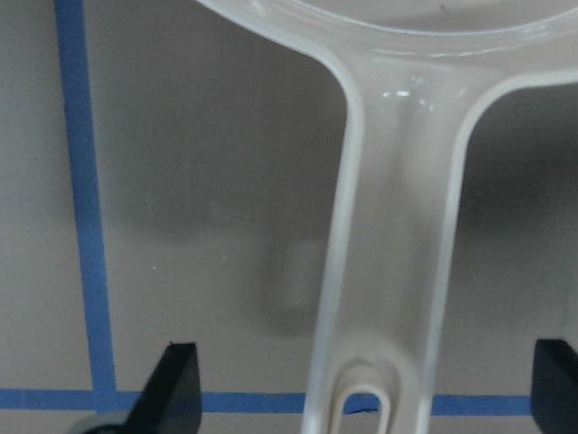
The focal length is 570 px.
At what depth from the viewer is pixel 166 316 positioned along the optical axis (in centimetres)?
23.2

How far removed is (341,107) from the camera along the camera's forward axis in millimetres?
206

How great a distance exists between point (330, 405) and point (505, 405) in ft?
0.41

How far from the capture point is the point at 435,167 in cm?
15.5

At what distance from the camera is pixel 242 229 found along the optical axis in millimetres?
220

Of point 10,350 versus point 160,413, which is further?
point 10,350

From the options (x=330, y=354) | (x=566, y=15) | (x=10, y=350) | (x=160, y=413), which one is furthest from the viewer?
(x=10, y=350)

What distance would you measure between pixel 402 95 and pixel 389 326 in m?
0.06

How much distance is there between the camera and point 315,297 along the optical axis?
0.742 feet

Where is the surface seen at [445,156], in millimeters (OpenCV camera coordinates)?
(43, -17, 153)

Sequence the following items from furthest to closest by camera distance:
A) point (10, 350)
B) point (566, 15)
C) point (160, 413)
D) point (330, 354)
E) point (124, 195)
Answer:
point (10, 350), point (124, 195), point (566, 15), point (330, 354), point (160, 413)

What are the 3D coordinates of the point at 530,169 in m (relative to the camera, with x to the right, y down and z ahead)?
(0.090, -0.018, 0.208)

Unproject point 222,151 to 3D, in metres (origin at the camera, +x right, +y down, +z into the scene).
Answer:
(-0.024, -0.024, 0.212)

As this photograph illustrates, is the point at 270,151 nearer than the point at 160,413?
No

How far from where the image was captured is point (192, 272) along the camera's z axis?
22.6 centimetres

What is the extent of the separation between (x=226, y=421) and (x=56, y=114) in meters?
0.14

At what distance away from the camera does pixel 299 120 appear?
0.21 m

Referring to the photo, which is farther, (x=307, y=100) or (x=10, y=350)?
(x=10, y=350)

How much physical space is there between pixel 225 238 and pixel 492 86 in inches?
4.56

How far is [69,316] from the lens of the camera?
0.768 feet

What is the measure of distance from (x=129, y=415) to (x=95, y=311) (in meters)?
0.13

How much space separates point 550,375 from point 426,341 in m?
0.06

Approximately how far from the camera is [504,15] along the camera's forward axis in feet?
0.63
